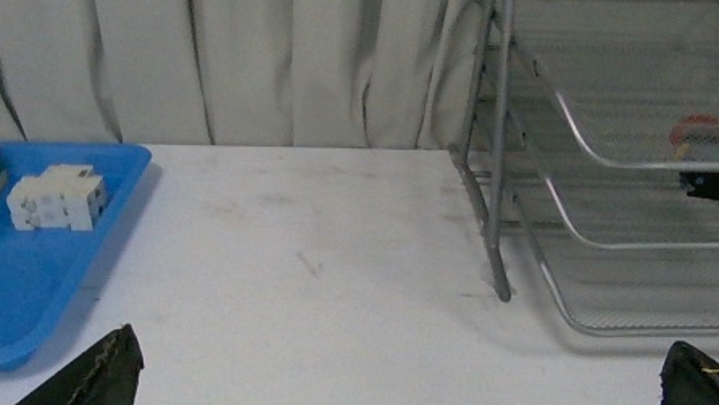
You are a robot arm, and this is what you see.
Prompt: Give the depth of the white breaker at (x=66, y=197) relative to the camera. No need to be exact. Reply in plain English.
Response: Along the camera's viewing axis, the white breaker at (x=66, y=197) is 23 in out.

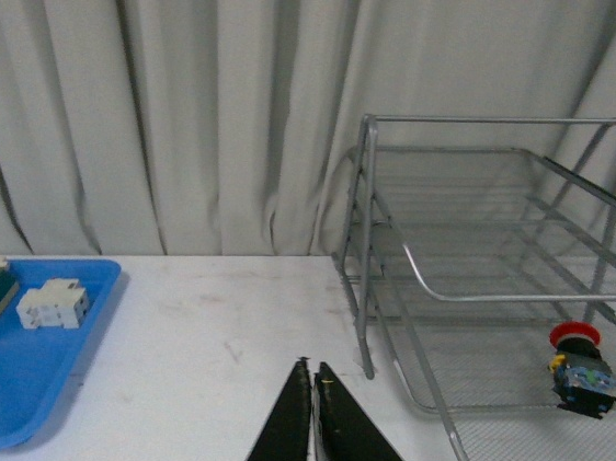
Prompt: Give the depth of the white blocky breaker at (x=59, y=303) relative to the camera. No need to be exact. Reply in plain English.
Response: Along the camera's viewing axis, the white blocky breaker at (x=59, y=303) is 22 in out.

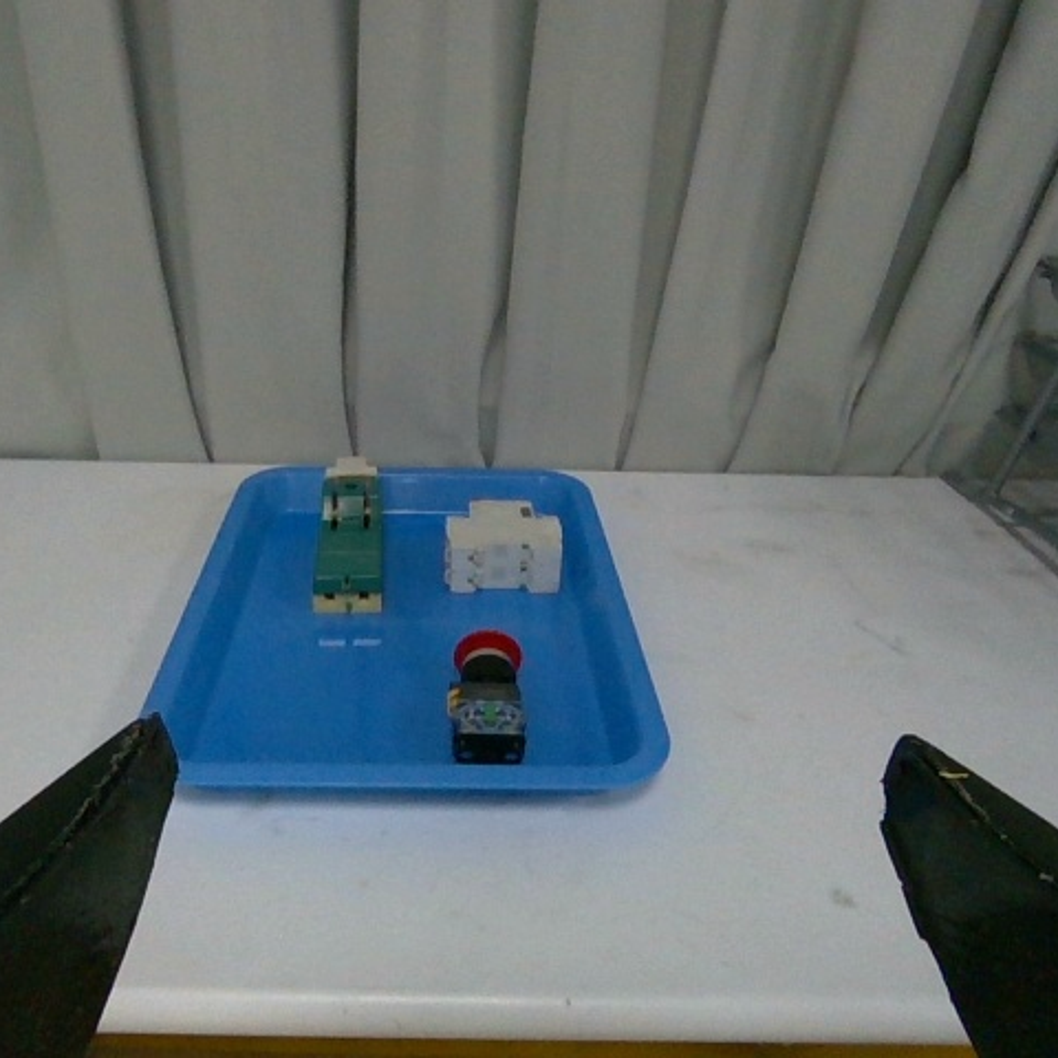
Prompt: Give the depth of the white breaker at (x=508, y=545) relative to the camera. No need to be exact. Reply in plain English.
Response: Along the camera's viewing axis, the white breaker at (x=508, y=545) is 23 in out.

